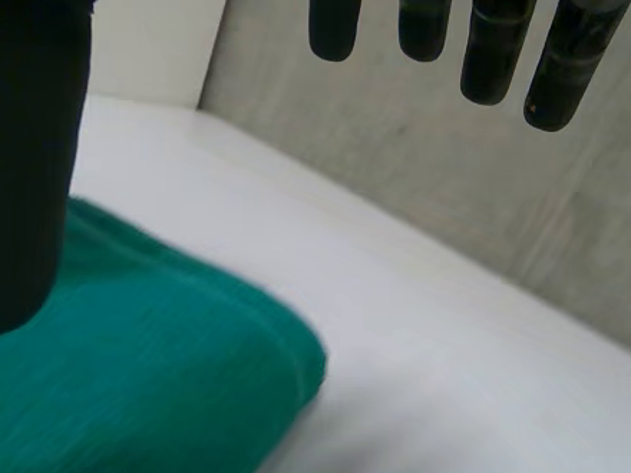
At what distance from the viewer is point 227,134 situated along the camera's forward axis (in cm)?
82.3

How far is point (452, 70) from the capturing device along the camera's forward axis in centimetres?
66.3

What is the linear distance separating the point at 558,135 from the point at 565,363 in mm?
249

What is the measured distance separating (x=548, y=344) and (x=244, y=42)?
622 millimetres

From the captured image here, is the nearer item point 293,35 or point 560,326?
point 560,326

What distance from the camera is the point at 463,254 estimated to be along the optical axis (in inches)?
26.17

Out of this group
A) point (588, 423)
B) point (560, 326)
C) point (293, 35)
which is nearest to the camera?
point (588, 423)

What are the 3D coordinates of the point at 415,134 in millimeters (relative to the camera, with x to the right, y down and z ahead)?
(122, -125, 698)

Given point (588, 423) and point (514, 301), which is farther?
point (514, 301)

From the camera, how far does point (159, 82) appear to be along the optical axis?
0.838 metres

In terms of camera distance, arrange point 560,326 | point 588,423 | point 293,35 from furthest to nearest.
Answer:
point 293,35, point 560,326, point 588,423

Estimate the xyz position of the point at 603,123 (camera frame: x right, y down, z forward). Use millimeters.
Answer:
(288, -113, 569)

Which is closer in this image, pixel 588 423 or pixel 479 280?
pixel 588 423

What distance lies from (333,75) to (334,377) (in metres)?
0.529

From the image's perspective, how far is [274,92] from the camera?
2.739ft

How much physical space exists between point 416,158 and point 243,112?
1.017 ft

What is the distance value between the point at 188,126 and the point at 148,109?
0.217 feet

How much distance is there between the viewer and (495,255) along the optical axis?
0.643 meters

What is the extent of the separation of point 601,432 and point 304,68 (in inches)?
23.38

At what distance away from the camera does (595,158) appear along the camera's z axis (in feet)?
1.886

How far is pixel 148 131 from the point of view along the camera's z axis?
682 millimetres

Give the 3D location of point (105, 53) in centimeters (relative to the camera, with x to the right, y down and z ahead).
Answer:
(-28.0, -24.3, 75.5)

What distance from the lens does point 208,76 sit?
0.915m
